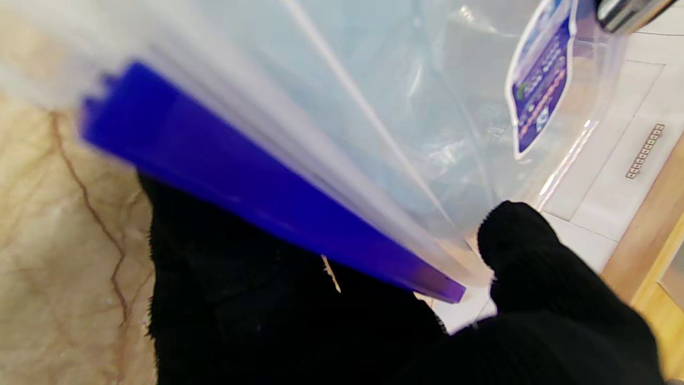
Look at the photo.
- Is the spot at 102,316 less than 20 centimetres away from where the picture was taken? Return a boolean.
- True
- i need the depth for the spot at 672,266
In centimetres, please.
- Around 27.9 centimetres
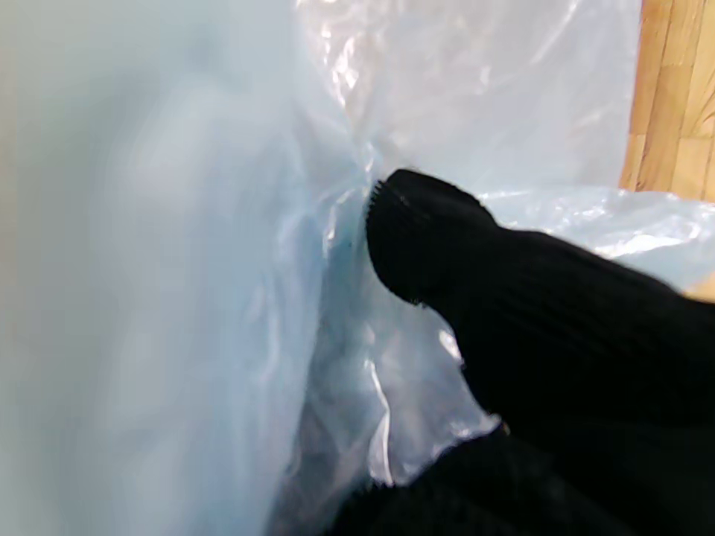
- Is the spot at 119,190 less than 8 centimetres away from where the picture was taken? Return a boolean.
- False
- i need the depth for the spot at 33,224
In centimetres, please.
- Around 12.1 centimetres
